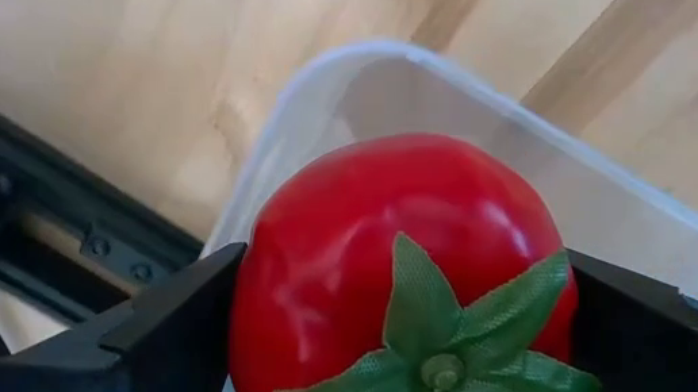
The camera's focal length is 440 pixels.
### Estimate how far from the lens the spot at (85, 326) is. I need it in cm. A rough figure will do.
approximately 6 cm

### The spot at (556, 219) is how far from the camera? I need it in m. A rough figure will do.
approximately 0.18 m

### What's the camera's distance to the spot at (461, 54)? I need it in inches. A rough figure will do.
approximately 6 in

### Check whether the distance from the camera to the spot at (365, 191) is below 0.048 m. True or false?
false

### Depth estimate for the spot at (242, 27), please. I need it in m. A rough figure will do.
approximately 0.16 m

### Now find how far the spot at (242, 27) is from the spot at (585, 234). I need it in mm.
approximately 161 mm

